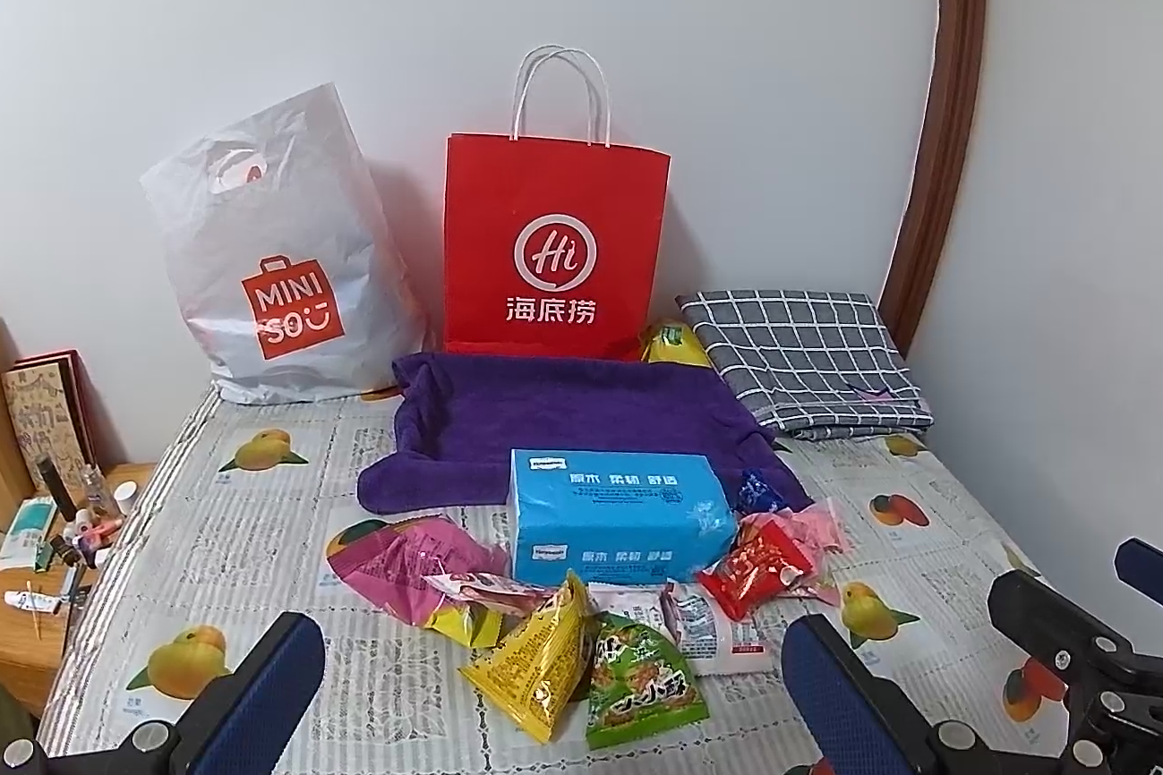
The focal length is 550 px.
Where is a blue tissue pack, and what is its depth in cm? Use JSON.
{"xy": [600, 516], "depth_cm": 36.0}
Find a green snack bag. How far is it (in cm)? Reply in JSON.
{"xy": [645, 690], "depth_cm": 27.7}
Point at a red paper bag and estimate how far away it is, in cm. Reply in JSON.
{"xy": [551, 225], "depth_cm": 52.1}
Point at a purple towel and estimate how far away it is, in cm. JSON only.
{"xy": [466, 411], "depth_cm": 55.5}
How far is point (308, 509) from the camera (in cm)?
41.8
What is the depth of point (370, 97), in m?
0.49
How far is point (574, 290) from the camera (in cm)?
56.7
